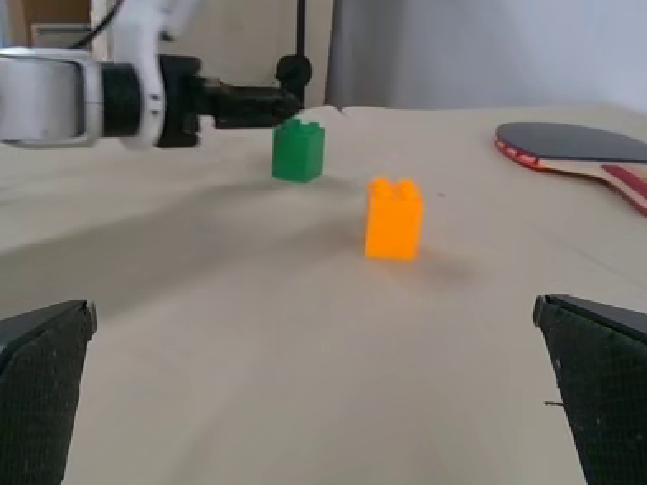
depth of the spot at column 618, row 276
A rough figure will do.

41 centimeters

The spot at column 180, row 350 from the spot at column 32, row 319, distance? A rough figure will do.

22 centimeters

Along the viewing direction, how far away is the spot at column 180, row 350? A rough figure will do.

29 centimeters

Which has the lower depth value, the spot at column 32, row 319 or the spot at column 45, row 182?

the spot at column 32, row 319

Estimate the distance from the camera to the spot at column 644, row 207. A rough figure will do.

51 centimeters

The spot at column 23, row 291 is how far from the camera? A rough figure will do.

33 centimeters

